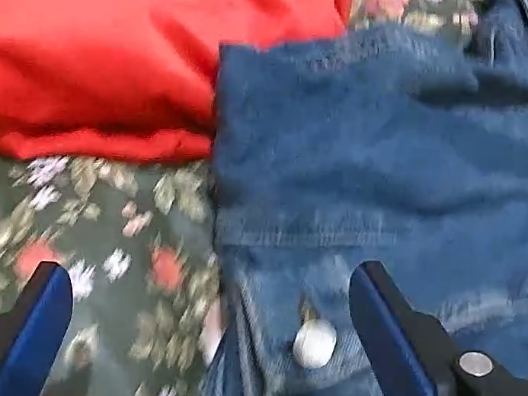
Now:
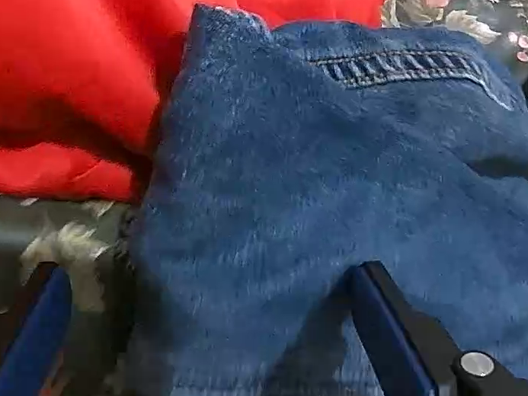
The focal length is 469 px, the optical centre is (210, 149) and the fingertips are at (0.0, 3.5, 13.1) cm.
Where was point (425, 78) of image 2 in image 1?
[368, 57]
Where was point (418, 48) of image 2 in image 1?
[360, 42]
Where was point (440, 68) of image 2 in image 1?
[376, 49]
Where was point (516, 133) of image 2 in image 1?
[437, 71]
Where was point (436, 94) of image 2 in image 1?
[374, 62]
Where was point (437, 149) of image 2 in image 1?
[386, 92]
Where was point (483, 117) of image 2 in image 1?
[410, 68]
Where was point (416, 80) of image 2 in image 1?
[362, 59]
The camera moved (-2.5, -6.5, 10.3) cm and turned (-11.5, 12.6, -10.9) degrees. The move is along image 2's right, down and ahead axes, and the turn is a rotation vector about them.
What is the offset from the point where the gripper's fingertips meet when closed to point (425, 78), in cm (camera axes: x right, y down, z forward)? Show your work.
Match in image 1: (368, 57)
Lens distortion: large, but it has little effect on this depth
Without the rotation = (368, 57) rotated by (11.5, -12.6, 10.9) degrees = (288, -15)
Parallax in x = 288 - 425 = -137 px
Pixels from centre = 288 - 210 = 78 px
Depth = (focal length * move right - pixels from centre * move ahead) / parallax = (469 * (-2.5) - 78 * 10.3) / (-137) = (-1172.5 - 803.4) / (-137) = -1975.9 / (-137) = 14.4 cm
Right of the camera ~ 7.2 cm
Down from the camera ~ -2.4 cm
From the fingertips = (right, down, depth) - fingertips = (7.2, -2.4, 14.4) - (0.0, 3.5, 13.1) = (7.2, -5.9, 1.3) cm
Between the fingers? no
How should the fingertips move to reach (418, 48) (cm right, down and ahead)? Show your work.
Match in image 1: (360, 42)
Lens distortion: large, but it has little effect on this depth
Without the rotation = (360, 42) rotated by (11.5, -12.6, 10.9) degrees = (285, -33)
Parallax in x = 285 - 418 = -133 px
Pixels from centre = 285 - 210 = 75 px
Depth = (focal length * move right - pixels from centre * move ahead) / parallax = (469 * (-2.5) - 75 * 10.3) / (-133) = (-1172.5 - 772.5) / (-133) = -1945 / (-133) = 14.6 cm
Right of the camera ~ 7.1 cm
Down from the camera ~ -3.4 cm
From the fingertips = (right, down, depth) - fingertips = (7.1, -3.4, 14.6) - (0.0, 3.5, 13.1) = (7.1, -6.9, 1.5) cm
Between the fingers? no
